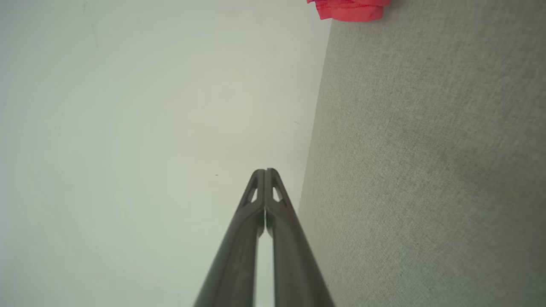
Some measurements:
Input: Which has the larger depth value, pixel (230, 49) or pixel (180, 276)?
Output: Pixel (180, 276)
Input: Depth estimate for pixel (126, 17), please. Measure in cm.
Output: 43.9 cm
Input: please estimate depth for pixel (241, 136)
Measure in cm.
Output: 60.7 cm
Input: Camera distance of pixel (217, 29) in cm?
Output: 47.8 cm
Input: Is pixel (236, 20) at less than 80 cm from the camera?
Output: Yes
Input: 30 cm — is pixel (314, 75) closer than that to the camera?
Output: No
Input: Distance of pixel (180, 276) relative to pixel (230, 49) in cm?
Output: 74.2 cm
